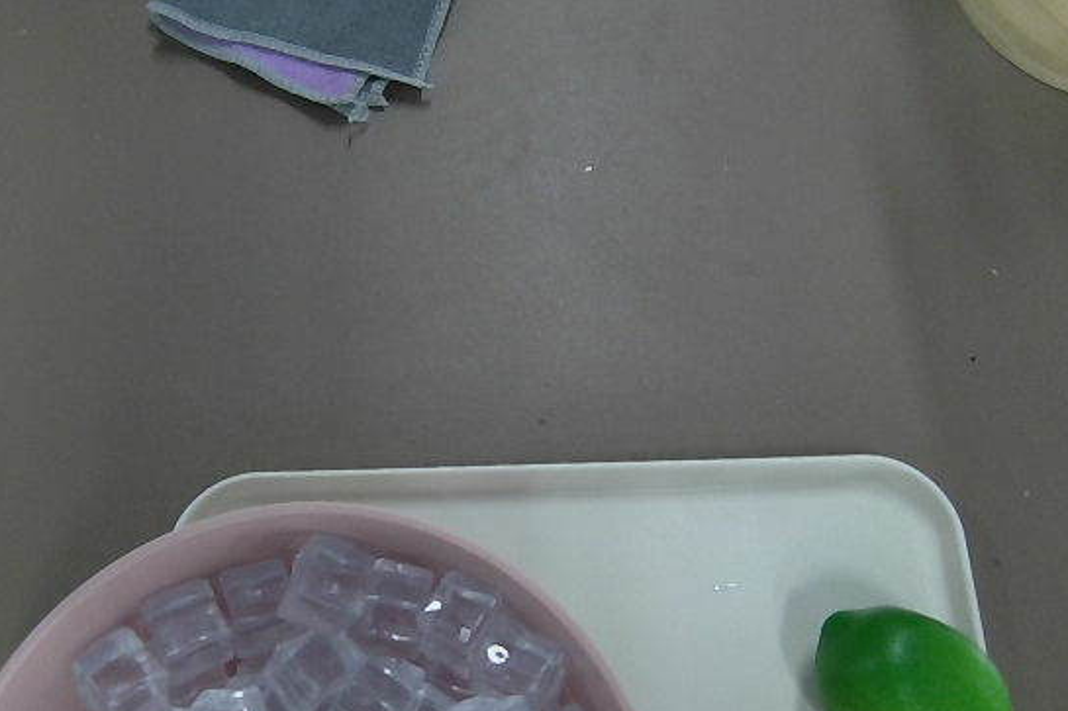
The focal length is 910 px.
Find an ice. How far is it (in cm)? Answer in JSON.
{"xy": [330, 580], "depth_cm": 28.0}
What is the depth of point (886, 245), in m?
0.400
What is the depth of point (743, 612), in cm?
35.3
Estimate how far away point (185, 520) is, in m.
0.353
